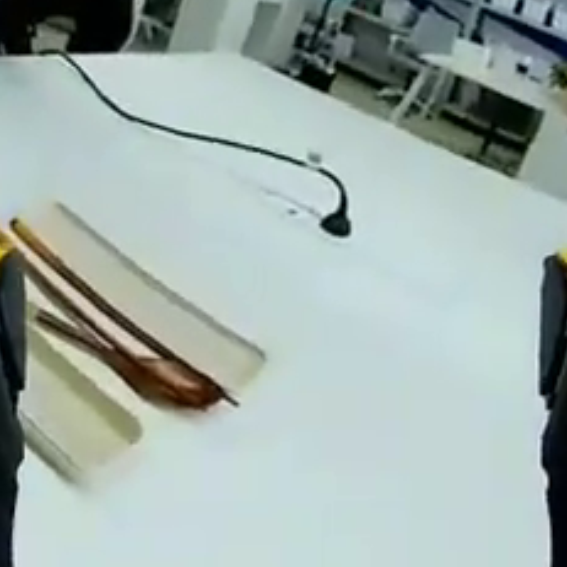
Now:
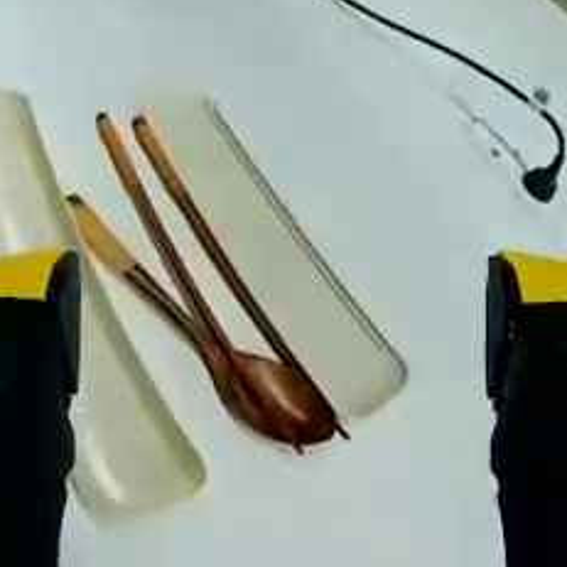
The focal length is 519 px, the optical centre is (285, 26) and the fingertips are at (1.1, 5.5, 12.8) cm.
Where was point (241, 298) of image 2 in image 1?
[124, 325]
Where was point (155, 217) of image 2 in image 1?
[47, 279]
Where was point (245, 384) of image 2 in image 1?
[147, 373]
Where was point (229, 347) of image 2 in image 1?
[128, 353]
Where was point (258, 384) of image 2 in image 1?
[157, 372]
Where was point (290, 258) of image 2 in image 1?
[153, 297]
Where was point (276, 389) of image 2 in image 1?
[172, 374]
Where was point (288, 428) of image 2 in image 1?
[193, 397]
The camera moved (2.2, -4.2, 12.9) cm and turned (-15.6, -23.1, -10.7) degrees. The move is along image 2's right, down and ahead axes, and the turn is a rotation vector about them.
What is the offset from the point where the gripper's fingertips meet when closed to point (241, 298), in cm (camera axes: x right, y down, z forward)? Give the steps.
Same point in image 1: (124, 325)
Lens distortion: too large to triangulate
Estimated depth ≈ 25.2 cm
Right of the camera ≈ -2.3 cm
Down from the camera ≈ 14.7 cm
From the fingertips = (right, down, depth) − fingertips = (-2.3, 14.7, 25.2) − (1.1, 5.5, 12.8) = (-3.4, 9.2, 12.4) cm
Would closing now pinch that exact spot? no
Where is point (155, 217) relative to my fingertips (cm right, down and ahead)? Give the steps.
Same point in image 1: (47, 279)
Lens distortion: too large to triangulate
Estimated depth ≈ 27.1 cm
Right of the camera ≈ -7.3 cm
Down from the camera ≈ 10.7 cm
From the fingertips = (right, down, depth) − fingertips = (-7.3, 10.7, 27.1) − (1.1, 5.5, 12.8) = (-8.4, 5.2, 14.3) cm
Would closing now pinch that exact spot? no
